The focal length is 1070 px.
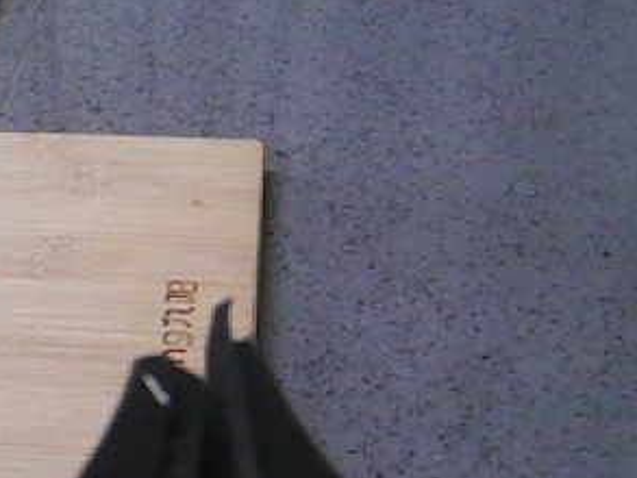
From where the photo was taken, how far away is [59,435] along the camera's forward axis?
0.295 meters

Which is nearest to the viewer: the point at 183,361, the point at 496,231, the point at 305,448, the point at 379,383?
the point at 305,448

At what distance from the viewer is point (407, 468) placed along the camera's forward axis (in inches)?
12.46

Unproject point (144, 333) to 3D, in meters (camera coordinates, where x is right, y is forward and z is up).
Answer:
(-0.053, 0.327, -0.029)

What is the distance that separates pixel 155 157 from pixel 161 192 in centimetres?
2.2

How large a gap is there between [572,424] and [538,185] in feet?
0.390

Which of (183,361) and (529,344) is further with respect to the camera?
(529,344)

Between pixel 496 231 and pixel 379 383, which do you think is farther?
pixel 496 231

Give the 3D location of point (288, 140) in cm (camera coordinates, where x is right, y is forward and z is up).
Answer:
(-1.2, 44.2, 4.1)

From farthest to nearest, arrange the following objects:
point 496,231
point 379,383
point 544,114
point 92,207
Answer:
point 544,114 > point 496,231 > point 92,207 > point 379,383

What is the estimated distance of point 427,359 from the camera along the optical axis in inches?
13.77

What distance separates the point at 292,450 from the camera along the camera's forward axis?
93 mm

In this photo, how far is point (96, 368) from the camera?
1.032ft

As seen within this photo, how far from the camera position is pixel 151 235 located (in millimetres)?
363

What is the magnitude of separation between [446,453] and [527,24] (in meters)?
0.274

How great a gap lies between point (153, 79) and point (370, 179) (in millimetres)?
118

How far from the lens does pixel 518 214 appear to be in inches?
16.23

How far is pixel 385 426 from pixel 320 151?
5.66 inches

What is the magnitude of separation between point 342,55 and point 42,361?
241 mm

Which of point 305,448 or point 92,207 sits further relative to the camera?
point 92,207

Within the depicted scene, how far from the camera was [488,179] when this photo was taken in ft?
1.406

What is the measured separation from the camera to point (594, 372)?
0.351m

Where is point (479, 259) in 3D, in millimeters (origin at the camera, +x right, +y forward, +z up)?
(56, 389, -7)
